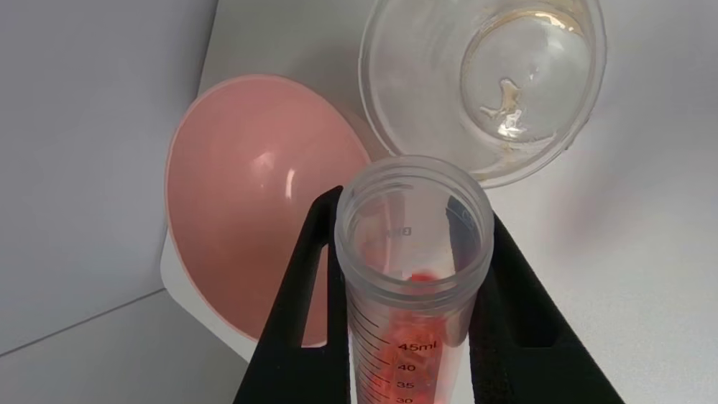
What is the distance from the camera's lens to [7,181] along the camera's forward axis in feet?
0.88

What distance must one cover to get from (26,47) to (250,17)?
0.434 ft

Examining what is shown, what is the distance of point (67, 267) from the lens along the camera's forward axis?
13.08 inches

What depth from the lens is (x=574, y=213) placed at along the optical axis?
24.7 cm

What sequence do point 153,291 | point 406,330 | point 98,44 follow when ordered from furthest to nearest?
1. point 153,291
2. point 98,44
3. point 406,330

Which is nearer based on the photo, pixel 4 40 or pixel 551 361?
pixel 551 361

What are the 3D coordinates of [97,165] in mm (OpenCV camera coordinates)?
(-177, -24, 314)

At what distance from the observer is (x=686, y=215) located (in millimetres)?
222

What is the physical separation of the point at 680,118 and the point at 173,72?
0.31 meters

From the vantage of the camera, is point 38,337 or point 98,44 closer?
point 98,44

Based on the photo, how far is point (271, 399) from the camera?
0.223 feet

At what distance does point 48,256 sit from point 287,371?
12.44 inches

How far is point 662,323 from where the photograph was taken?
0.24m

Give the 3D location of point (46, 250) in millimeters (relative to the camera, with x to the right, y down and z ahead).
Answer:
(-212, 33, 312)

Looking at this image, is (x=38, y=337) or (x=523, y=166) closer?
(x=523, y=166)

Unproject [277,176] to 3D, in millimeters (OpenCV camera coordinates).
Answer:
(-54, -17, 309)

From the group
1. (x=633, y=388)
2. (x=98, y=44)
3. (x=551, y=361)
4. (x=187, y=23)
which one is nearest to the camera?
(x=551, y=361)

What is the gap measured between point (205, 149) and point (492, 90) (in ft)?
0.56

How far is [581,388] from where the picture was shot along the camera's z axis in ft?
0.22

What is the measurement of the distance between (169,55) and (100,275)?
0.18 meters

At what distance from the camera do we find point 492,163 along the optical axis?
0.856ft

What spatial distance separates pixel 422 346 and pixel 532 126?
0.18 meters

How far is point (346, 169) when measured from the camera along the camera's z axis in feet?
0.94
